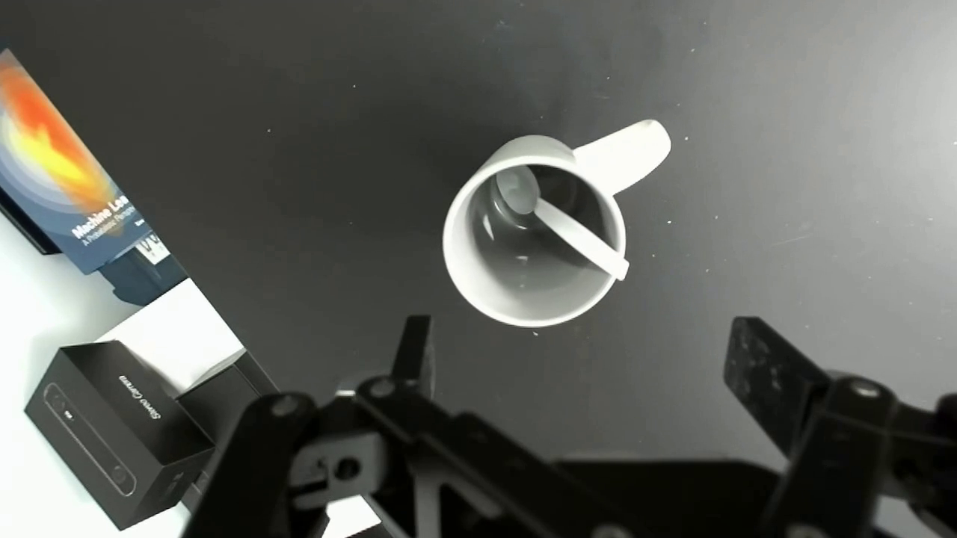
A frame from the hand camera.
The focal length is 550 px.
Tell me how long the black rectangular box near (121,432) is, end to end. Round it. About 22 cm
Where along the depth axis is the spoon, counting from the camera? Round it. About 35 cm
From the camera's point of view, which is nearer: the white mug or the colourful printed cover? The white mug
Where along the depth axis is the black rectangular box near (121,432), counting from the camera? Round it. About 61 cm
